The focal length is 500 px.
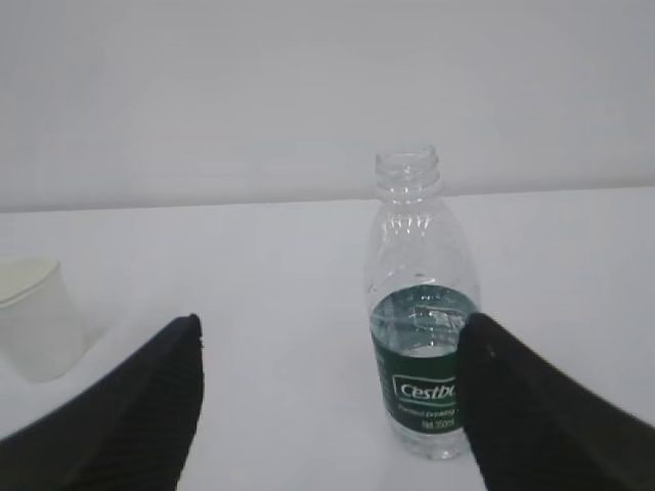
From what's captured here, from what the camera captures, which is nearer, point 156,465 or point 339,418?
point 156,465

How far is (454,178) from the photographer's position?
57.1 centimetres

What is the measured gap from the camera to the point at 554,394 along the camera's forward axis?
3.23 inches

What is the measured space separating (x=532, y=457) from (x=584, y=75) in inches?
19.08

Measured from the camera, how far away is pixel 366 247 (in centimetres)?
50.4

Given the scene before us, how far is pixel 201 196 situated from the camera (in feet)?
2.215

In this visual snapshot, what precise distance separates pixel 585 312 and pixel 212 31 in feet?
1.480

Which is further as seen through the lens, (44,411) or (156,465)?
(44,411)

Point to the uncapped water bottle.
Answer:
[422,318]

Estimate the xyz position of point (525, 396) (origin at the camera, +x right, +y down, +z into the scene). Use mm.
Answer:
(32, 28, 84)

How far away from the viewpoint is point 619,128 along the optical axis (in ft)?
1.635

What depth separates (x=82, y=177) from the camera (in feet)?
2.308

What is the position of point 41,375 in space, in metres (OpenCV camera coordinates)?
(-0.227, 0.117, 0.398)

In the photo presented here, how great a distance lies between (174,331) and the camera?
10.7 cm

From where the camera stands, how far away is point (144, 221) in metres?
0.665

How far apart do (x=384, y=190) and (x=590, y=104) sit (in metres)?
0.362

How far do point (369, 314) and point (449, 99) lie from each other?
1.087 ft

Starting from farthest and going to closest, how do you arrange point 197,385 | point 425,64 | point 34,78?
point 34,78
point 425,64
point 197,385
